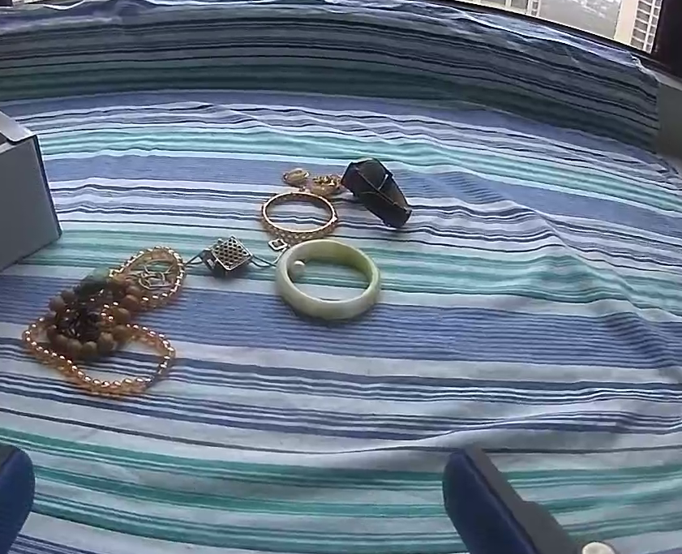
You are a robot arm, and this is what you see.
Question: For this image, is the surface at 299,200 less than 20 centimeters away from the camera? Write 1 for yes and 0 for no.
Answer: 0

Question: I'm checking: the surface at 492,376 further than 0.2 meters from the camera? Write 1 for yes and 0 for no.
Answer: 1

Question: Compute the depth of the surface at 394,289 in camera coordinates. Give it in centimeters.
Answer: 37.6 centimeters

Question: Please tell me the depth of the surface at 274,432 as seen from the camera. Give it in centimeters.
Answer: 27.1 centimeters

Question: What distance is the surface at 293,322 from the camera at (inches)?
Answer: 13.3 inches

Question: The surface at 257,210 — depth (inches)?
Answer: 17.2 inches

